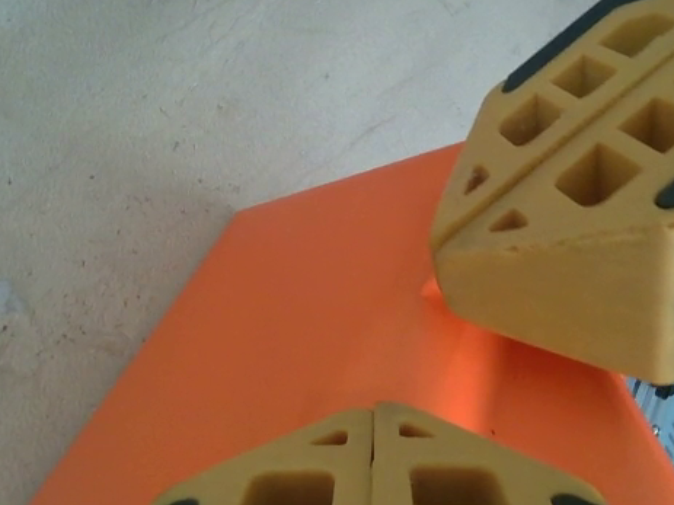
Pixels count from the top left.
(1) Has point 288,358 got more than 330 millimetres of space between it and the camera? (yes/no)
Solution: no
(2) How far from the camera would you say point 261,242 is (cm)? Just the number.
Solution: 19.9
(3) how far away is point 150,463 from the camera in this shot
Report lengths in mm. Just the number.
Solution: 150
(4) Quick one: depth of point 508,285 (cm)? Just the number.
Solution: 8.8
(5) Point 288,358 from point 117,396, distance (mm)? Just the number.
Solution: 99
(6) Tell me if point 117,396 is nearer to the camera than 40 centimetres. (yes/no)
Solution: yes
